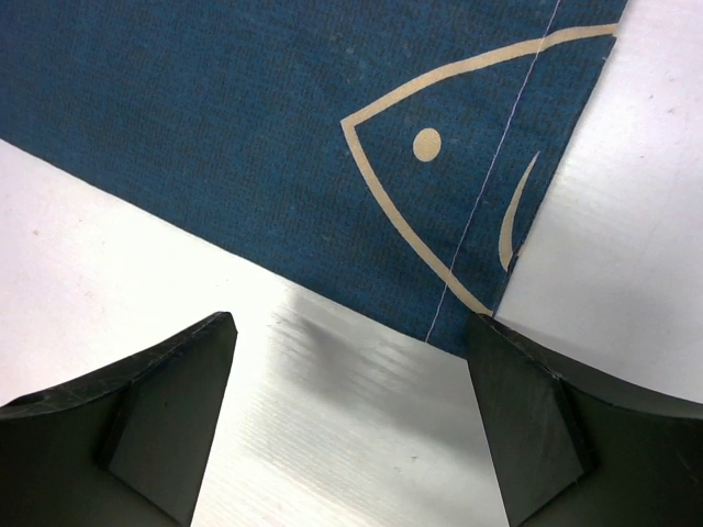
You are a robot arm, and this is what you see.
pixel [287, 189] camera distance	7 in
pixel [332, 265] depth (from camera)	6 in
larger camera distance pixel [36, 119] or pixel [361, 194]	pixel [36, 119]
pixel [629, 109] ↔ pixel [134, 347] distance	9 in
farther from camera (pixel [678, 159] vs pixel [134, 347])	pixel [134, 347]
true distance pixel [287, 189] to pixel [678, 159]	5 in
